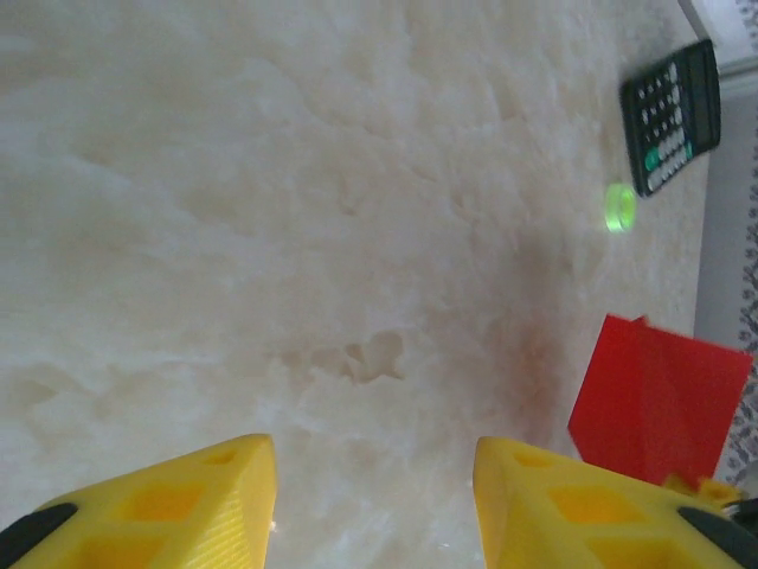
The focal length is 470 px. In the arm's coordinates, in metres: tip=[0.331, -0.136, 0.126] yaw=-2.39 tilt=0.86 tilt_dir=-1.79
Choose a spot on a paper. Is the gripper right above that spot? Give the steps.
Paper: pixel (663, 404)
Spot straight below the gripper: (169, 374)
Offset right in the image ≈ 0.286 m
Offset up in the image ≈ -0.046 m
Image right, in the arm's axes = (cos(yaw), sin(yaw)) = (cos(-2.39), sin(-2.39)) = (-0.731, -0.683)
Image up, in the arm's axes = (-sin(yaw), cos(yaw)) = (0.683, -0.731)
Move = offset right × image right + offset up × image up = 0.286 × (-0.731, -0.683) + (-0.046) × (0.683, -0.731) = (-0.240, -0.162) m
New position = tip + move = (0.331, -0.136) + (-0.240, -0.162) = (0.091, -0.298) m
Distance to move = √((-0.240)² + (-0.162)²) = 0.290 m
Lined up (within 0.02 m)? 0.290 ≥ 0.02, so no
